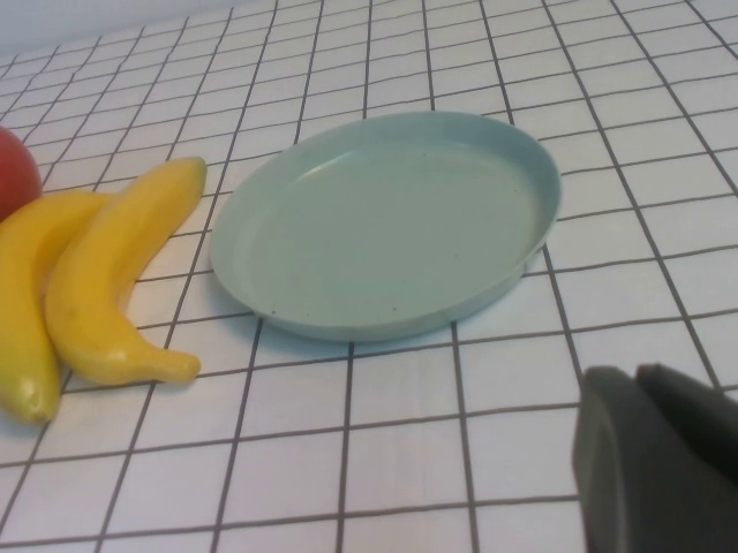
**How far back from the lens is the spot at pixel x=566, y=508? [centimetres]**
About 25.8 centimetres.

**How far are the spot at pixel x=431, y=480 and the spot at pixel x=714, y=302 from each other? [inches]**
approx 6.0 inches

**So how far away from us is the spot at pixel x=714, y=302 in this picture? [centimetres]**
31.6 centimetres from the camera.

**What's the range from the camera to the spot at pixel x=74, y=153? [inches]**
22.7 inches from the camera.

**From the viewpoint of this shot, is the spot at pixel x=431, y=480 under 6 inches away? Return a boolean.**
False

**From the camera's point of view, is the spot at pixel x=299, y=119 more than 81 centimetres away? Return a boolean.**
False

